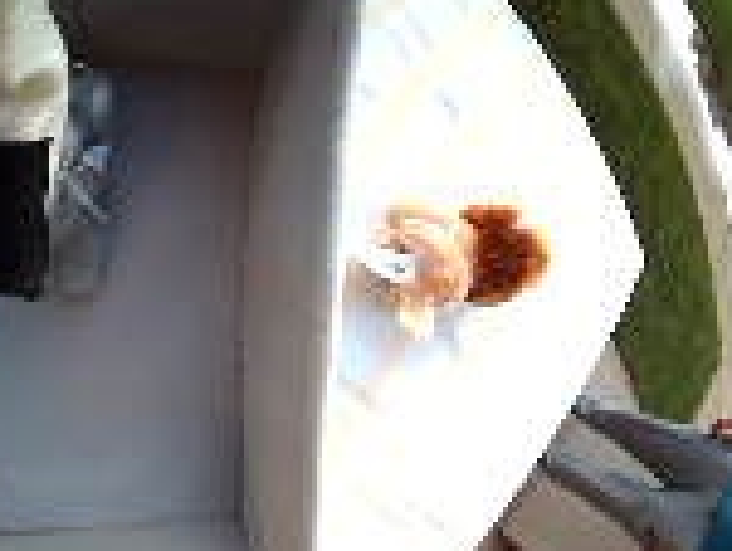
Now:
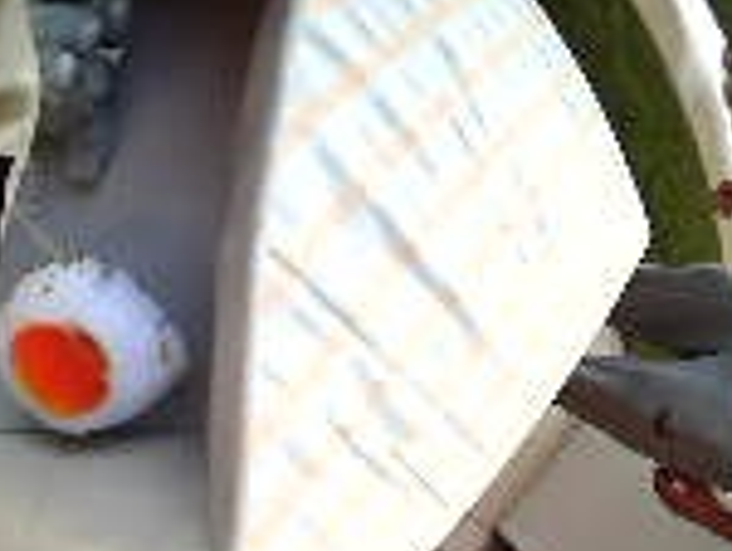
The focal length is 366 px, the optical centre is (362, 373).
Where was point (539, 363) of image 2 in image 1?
[544, 401]
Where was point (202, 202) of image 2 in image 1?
[215, 295]
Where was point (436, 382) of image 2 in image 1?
[450, 435]
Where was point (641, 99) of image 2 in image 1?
[622, 97]
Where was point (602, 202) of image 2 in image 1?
[600, 243]
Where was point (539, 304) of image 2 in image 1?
[543, 346]
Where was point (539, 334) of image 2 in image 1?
[544, 374]
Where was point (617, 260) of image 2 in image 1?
[613, 293]
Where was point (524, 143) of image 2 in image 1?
[528, 191]
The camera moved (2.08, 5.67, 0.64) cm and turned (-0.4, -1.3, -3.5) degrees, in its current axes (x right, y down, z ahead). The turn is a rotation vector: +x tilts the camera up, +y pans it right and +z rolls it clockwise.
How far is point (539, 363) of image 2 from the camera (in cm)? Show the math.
Match in image 1: (544, 401)
Lens distortion: too large to triangulate
Estimated depth ≈ 41.0 cm
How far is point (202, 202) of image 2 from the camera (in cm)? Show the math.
Match in image 1: (215, 295)
Lens distortion: too large to triangulate
Estimated depth ≈ 21.8 cm
